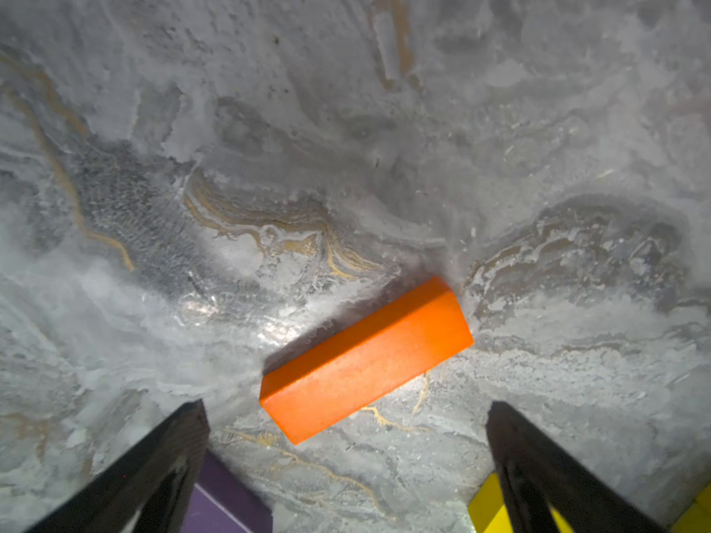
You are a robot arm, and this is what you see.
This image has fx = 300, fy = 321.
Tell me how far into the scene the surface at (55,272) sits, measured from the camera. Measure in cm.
11 centimeters
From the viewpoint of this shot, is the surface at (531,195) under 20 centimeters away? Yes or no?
yes
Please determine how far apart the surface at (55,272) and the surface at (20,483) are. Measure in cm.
10 centimeters
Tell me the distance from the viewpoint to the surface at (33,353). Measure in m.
0.12 meters
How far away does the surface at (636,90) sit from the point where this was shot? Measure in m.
0.12 meters
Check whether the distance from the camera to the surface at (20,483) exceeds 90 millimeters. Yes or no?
yes
